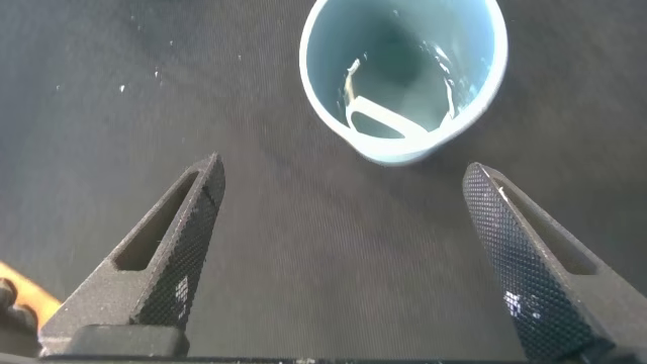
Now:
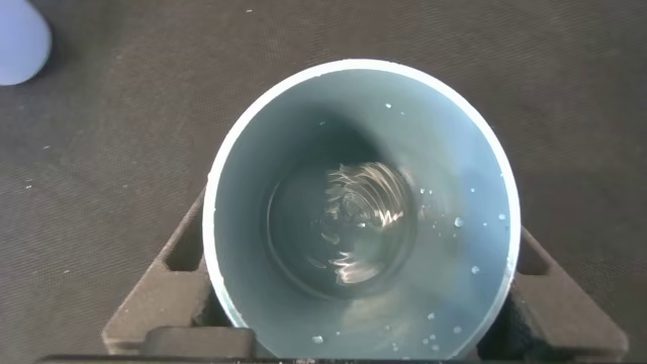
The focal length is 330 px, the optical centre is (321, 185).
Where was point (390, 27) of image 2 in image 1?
out of view
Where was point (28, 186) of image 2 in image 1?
[156, 72]
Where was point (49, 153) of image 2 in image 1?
[172, 47]
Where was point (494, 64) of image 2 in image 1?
out of view
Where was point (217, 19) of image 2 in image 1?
out of view
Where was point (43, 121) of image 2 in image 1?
[168, 22]
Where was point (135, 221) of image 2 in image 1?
[238, 104]
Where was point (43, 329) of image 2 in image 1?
[165, 182]
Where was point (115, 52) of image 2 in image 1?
out of view
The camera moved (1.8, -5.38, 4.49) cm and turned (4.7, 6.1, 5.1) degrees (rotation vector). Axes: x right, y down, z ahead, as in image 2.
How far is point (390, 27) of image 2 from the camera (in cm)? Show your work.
Same point in image 1: out of view, so can't triangulate
Depth ≈ 18.3 cm
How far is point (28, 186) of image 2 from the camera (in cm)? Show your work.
Same point in image 1: (156, 72)
Lens distortion: small
Without the rotation = (156, 72) rotated by (-4.7, -6.1, -5.1) degrees = (105, 113)
Disparity in x = 105 - 28 = 77 px
Pixels from centre = 105 - 321 = -216 px
Depth = (focal length × move right - pixels from centre × move ahead) / disparity = (330 × 1.8 - (-216) × 4.49) / 77 = (594 - (-969.84)) / 77 = 1563.84 / 77 = 20.3 cm
